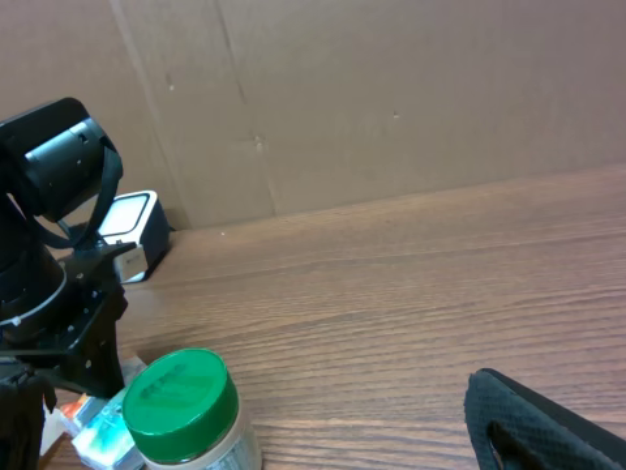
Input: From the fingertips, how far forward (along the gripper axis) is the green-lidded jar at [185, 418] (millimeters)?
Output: about 94 millimeters
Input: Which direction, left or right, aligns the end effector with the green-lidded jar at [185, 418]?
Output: left
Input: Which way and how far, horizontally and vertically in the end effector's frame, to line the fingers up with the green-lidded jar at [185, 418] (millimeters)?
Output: 43 millimeters left; 115 millimeters down
